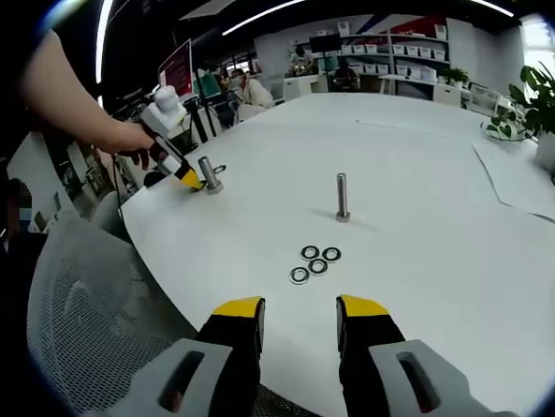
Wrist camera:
### Does the spot at <263, 63> lie farther from the camera than the spot at <251, 262>?
Yep

### The spot at <271, 42> vs the spot at <303, 337>: is the first one farther from the camera?
Yep

### Between the spot at <313, 53> and the spot at <291, 337>, which is at greater depth?
The spot at <313, 53>

### Let me check the distance from the spot at <445, 268> to the spot at <271, 42>. Use centimeters.
567.5 cm

### How far does the spot at <445, 268> lie from the point of view of this shot (centimeters)?
14.0 cm

### Next, the distance between the spot at <251, 262> and the spot at <303, 337>. Use centimeters.
10.3 cm

